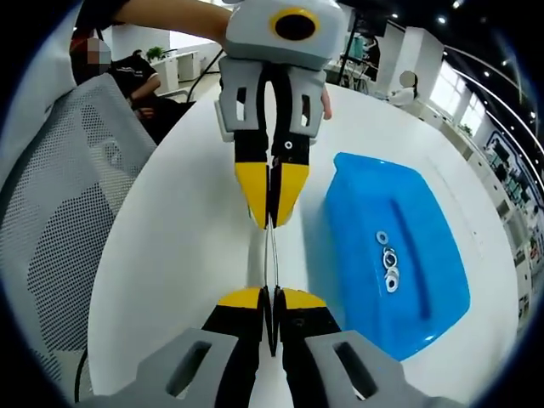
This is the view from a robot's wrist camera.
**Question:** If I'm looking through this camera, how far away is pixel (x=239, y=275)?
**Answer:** The camera is 13.0 cm from pixel (x=239, y=275).

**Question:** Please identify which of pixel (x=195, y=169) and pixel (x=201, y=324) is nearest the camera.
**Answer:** Pixel (x=201, y=324) is in front.

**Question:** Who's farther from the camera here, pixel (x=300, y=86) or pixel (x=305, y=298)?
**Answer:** Pixel (x=300, y=86) sits farther back.

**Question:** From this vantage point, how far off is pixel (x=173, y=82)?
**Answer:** I'd estimate 225.9 cm.

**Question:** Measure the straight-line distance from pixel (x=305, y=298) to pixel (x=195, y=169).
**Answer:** Close to 17.8 cm.

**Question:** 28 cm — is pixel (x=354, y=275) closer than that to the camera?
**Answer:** yes

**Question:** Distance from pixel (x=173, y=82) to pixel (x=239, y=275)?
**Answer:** Straight line: 358.5 cm.

